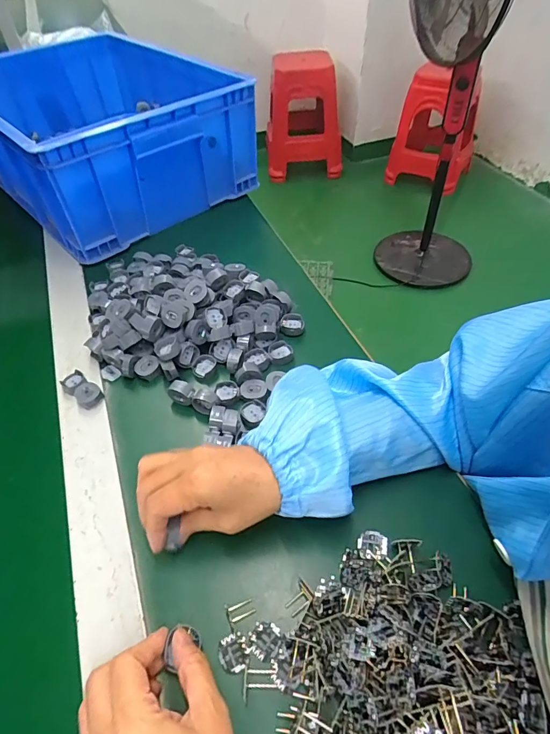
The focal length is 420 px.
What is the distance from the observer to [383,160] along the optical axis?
226.9cm

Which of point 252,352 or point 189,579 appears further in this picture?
point 252,352

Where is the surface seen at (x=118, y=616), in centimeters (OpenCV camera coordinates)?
(-12.1, 19.3, 32.4)

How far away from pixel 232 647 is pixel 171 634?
46 millimetres

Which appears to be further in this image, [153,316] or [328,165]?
[328,165]

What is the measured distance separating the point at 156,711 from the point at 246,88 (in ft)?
2.325

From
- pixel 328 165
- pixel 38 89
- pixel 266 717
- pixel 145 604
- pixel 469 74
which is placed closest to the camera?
pixel 266 717

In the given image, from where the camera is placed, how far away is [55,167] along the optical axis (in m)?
0.512

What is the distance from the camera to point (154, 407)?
0.459 m

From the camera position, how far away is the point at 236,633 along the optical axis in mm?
314

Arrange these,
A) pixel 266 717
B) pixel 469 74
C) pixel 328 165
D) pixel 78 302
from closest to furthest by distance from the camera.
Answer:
1. pixel 266 717
2. pixel 78 302
3. pixel 469 74
4. pixel 328 165

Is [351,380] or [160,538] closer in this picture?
[160,538]

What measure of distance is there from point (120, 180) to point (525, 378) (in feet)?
1.805

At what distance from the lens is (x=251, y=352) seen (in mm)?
486

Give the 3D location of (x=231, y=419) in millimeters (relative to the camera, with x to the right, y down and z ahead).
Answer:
(-43, 52, 415)

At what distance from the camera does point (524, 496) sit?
0.301 meters

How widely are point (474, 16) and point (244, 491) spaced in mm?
1297

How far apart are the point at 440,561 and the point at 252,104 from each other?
2.173 ft

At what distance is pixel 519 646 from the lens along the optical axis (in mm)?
305

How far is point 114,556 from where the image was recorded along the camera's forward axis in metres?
0.353

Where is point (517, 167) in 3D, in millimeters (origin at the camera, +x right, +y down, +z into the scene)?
(1199, -984, 2076)

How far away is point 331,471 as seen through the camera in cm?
31.4

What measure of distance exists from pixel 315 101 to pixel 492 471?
7.015ft
